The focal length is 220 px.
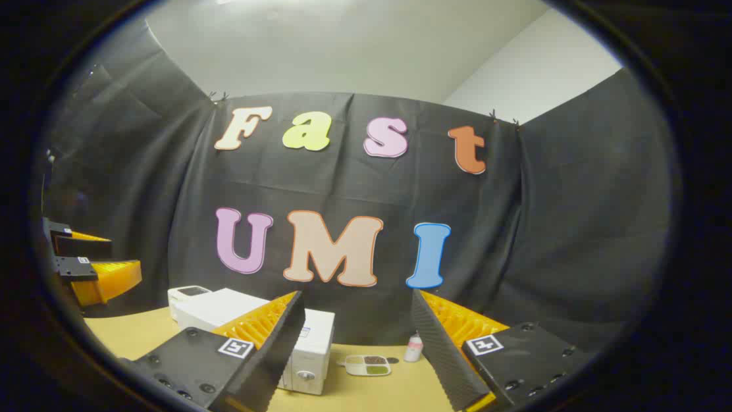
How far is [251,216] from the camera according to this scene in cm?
77.7

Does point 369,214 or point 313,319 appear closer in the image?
point 313,319

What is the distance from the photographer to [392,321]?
73.6cm

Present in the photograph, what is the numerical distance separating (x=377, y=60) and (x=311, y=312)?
228.0 cm

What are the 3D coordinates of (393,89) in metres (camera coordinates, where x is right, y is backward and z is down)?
(0.332, -2.058, -1.493)

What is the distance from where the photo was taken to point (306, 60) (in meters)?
1.520

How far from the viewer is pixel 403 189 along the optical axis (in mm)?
822

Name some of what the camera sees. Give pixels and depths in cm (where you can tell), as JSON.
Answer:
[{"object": "microwave oven", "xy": [311, 351], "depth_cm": 34.3}, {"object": "bottle", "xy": [414, 349], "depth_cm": 58.9}, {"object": "worktop", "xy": [390, 401]}]

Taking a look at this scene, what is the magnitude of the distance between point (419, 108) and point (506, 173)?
0.552 m

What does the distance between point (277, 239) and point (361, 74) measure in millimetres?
2019

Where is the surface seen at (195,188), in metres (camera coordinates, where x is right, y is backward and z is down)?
(-0.801, -0.759, -0.092)

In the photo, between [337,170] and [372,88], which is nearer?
[337,170]

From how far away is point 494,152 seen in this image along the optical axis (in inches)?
34.03

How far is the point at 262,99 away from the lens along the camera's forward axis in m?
0.932

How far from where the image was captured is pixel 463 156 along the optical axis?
84.7 centimetres

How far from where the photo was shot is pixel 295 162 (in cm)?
84.0

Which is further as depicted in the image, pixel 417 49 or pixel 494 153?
pixel 417 49

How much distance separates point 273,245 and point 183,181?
0.627 m
